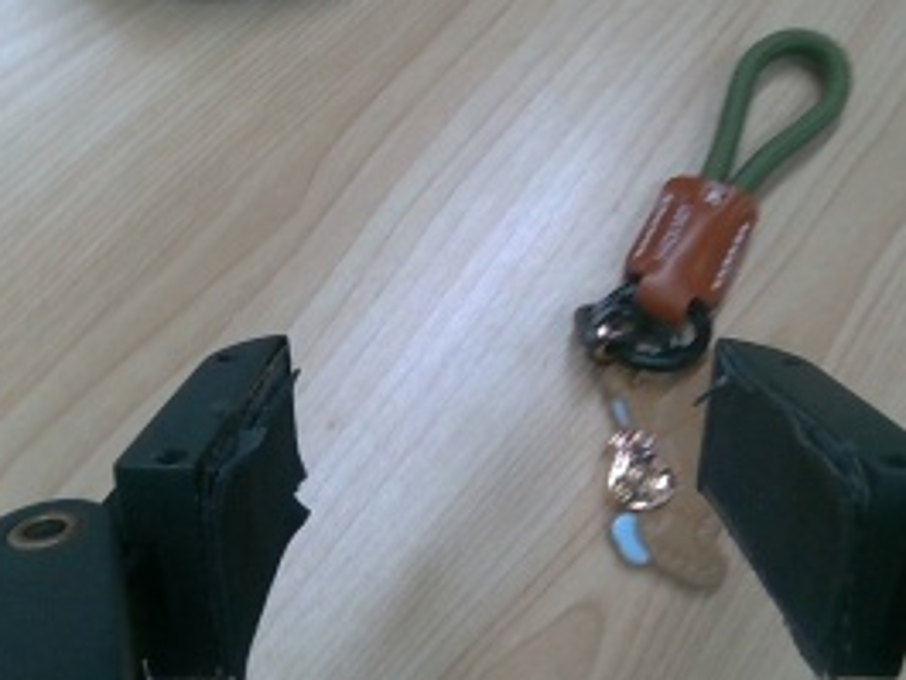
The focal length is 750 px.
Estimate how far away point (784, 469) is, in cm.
9.0
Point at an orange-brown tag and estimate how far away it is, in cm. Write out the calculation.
Location: (688, 251)
Edges: (644, 227), (732, 272)
Apparent span = sqrt((732 - 644)^2 + (272 - 227)^2) = 99 px
True span: about 2.5 cm
Depth = focal length * true span / apparent span = 750 * 2.5 / 99 = 18.9 cm
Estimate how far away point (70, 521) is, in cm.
7.5
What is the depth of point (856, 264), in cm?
20.1
